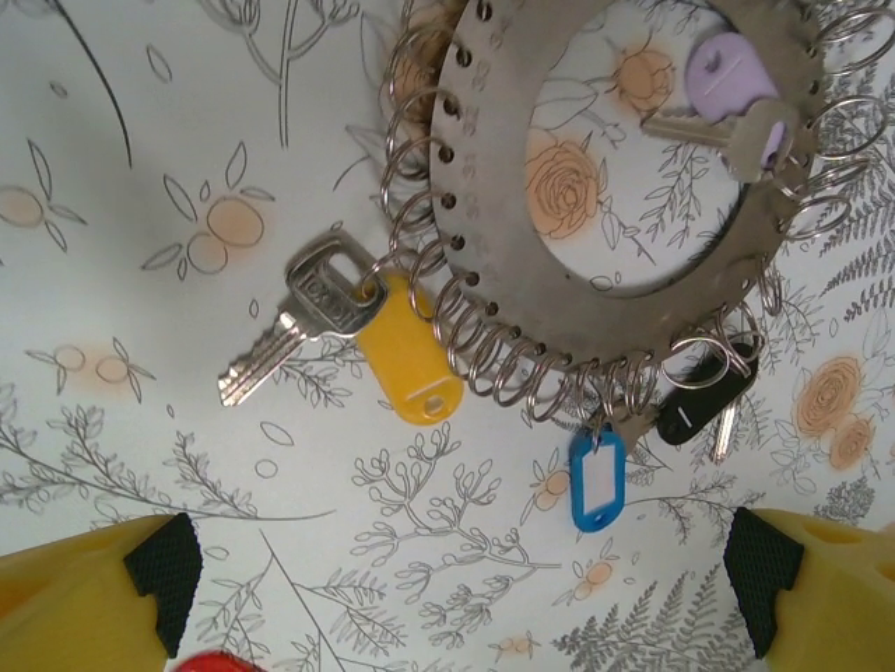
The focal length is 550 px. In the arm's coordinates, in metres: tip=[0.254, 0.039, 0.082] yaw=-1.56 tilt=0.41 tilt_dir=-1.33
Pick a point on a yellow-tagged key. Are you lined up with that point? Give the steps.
Yellow-tagged key: at (406, 356)
Spot straight below the gripper: (363, 377)
Offset right in the image ≈ 0.012 m
Offset up in the image ≈ 0.006 m
Image right, in the arm's axes = (cos(yaw), sin(yaw)) = (cos(-1.56), sin(-1.56)) = (0.011, -1.000)
Image up, in the arm's axes = (-sin(yaw), cos(yaw)) = (1.000, 0.011)
Move = offset right · image right + offset up · image up = 0.012 · (0.011, -1.000) + 0.006 · (1.000, 0.011) = (0.006, -0.012) m
Goal = tip + move = (0.254, 0.039) + (0.006, -0.012) = (0.260, 0.027) m
Length of the move = √(0.006² + (-0.012)²) = 0.013 m
Lined up (within 0.02 m)? 0.013 < 0.02, so yes
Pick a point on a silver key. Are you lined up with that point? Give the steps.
Silver key: at (325, 307)
Spot straight below the gripper: (363, 377)
Offset right in the image ≈ -0.009 m
Offset up in the image ≈ 0.023 m
Image right, in the arm's axes = (cos(yaw), sin(yaw)) = (cos(-1.56), sin(-1.56)) = (0.011, -1.000)
Image up, in the arm's axes = (-sin(yaw), cos(yaw)) = (1.000, 0.011)
Move = offset right · image right + offset up · image up = -0.009 · (0.011, -1.000) + 0.023 · (1.000, 0.011) = (0.023, 0.009) m
Goal = tip + move = (0.254, 0.039) + (0.023, 0.009) = (0.277, 0.048) m
Length of the move = √(0.023² + 0.009²) = 0.025 m
Lined up (within 0.02 m)? 0.025 ≥ 0.02, so no
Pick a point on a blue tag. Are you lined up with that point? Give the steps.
Blue tag: at (592, 514)
Spot straight below the gripper: (363, 377)
Offset right in the image ≈ 0.082 m
Offset up in the image ≈ -0.073 m
Image right, in the arm's axes = (cos(yaw), sin(yaw)) = (cos(-1.56), sin(-1.56)) = (0.011, -1.000)
Image up, in the arm's axes = (-sin(yaw), cos(yaw)) = (1.000, 0.011)
Move = offset right · image right + offset up · image up = 0.082 · (0.011, -1.000) + (-0.073) · (1.000, 0.011) = (-0.072, -0.083) m
Goal = tip + move = (0.254, 0.039) + (-0.072, -0.083) = (0.182, -0.044) m
Length of the move = √((-0.072)² + (-0.083)²) = 0.110 m
Lined up (within 0.02 m)? 0.110 ≥ 0.02, so no
